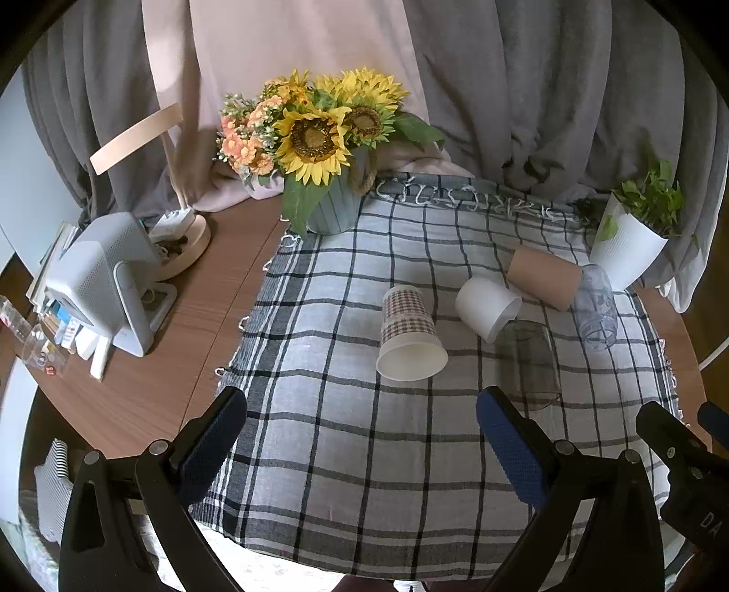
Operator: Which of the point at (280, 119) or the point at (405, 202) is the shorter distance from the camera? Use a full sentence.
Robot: Depth-wise, of the point at (280, 119) and the point at (405, 202), the nearer is the point at (280, 119).
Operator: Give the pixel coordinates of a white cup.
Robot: (486, 308)
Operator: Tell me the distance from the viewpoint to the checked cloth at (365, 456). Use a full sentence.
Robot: From the lens, the checked cloth at (365, 456) is about 25.8cm away.
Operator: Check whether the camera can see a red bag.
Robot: No.
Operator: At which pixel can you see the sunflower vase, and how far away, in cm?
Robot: (331, 205), 41.4cm
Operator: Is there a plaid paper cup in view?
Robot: Yes.
